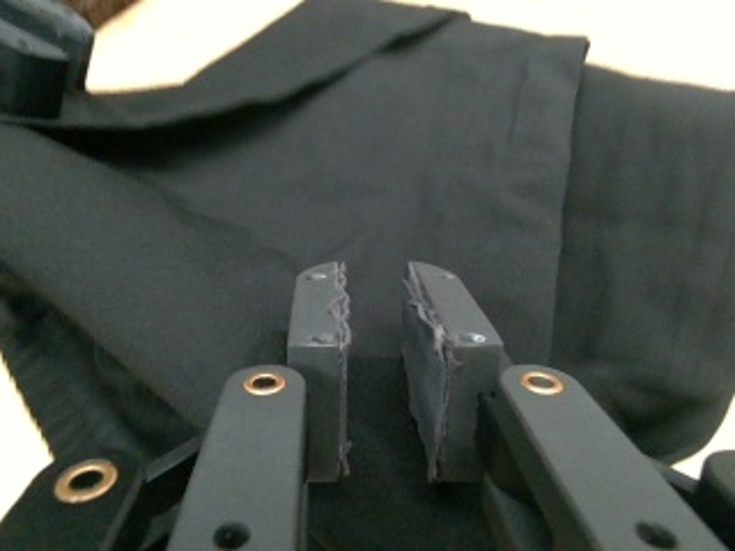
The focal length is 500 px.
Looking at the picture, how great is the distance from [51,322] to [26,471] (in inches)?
2.19

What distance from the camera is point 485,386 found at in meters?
0.077

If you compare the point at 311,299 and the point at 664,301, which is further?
the point at 664,301

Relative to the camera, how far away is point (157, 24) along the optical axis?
0.321m

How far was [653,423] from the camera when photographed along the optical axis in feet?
0.439

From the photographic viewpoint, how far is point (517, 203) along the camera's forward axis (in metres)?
0.177

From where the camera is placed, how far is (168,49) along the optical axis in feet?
0.989

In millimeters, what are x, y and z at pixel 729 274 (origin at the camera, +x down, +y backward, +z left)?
(0, -149, -103)

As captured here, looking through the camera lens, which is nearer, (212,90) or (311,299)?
(311,299)

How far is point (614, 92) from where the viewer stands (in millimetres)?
190

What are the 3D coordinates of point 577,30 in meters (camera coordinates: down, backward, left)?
(-0.122, -0.255, -0.104)

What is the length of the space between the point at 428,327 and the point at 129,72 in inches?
11.58

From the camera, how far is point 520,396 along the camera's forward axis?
0.068 metres

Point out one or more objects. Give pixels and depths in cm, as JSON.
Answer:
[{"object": "cloth", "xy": [361, 173], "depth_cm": 19.6}]

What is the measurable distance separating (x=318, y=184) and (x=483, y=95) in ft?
0.249

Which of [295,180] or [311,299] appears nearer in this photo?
[311,299]

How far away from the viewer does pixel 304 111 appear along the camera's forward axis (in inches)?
8.30

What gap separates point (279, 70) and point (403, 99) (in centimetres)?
5.5
